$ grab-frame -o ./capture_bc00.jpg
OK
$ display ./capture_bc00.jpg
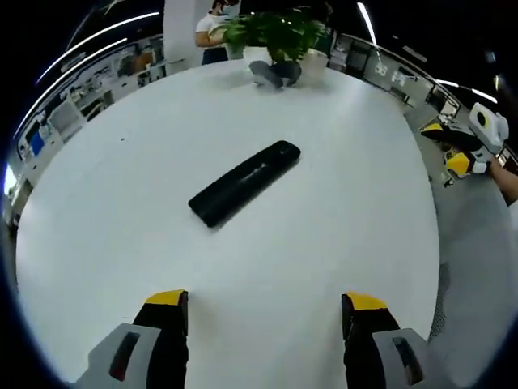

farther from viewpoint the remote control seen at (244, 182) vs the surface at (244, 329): The remote control seen at (244, 182).
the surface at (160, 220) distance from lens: 16.5 centimeters.
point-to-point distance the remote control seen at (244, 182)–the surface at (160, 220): 10.5 centimeters.
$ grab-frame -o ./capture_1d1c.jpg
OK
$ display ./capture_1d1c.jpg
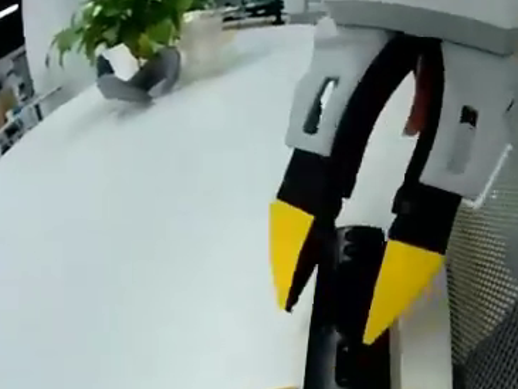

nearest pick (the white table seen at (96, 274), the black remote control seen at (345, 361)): The black remote control.
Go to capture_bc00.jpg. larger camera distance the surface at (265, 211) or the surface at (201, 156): The surface at (201, 156).
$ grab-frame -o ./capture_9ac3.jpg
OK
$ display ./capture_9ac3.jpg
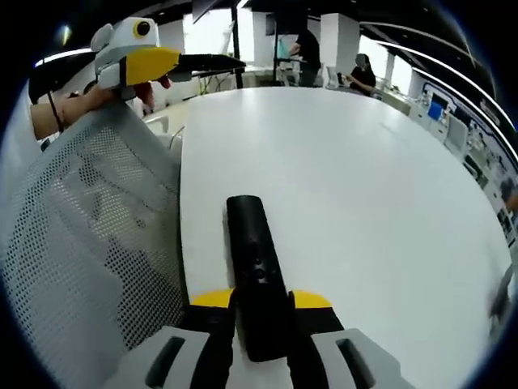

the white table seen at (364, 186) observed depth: 21.2 centimeters.
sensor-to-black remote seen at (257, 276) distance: 11.2 centimeters.
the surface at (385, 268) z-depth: 13.4 centimeters.
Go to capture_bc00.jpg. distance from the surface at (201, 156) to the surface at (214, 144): 3.0 centimeters.
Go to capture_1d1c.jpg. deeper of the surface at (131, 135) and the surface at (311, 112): The surface at (131, 135).
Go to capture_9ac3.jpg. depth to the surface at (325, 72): 188.8 centimeters.
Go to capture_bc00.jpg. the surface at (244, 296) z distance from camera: 13.3 centimeters.
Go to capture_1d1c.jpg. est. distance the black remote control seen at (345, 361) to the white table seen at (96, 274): 19.4 centimeters.
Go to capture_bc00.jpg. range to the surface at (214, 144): 24.0 centimeters.
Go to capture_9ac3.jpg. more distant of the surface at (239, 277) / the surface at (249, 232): The surface at (249, 232).
